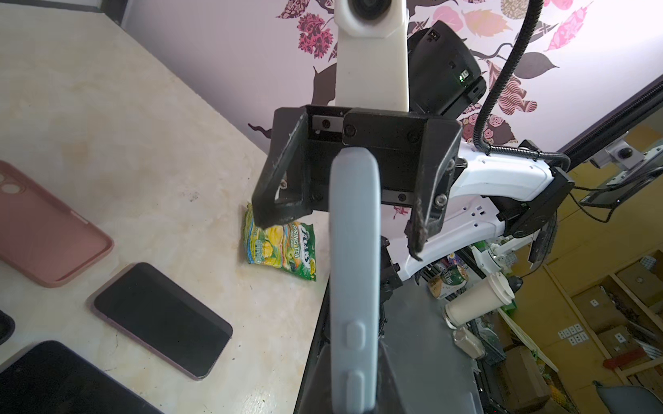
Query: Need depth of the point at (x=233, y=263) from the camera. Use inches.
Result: 17.7
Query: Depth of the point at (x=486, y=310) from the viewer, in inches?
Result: 29.6
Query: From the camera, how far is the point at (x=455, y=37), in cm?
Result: 20.2
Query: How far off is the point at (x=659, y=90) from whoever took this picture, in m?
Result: 0.527
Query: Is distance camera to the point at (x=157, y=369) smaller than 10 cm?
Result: nope
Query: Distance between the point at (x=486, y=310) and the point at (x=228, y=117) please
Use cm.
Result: 88.5
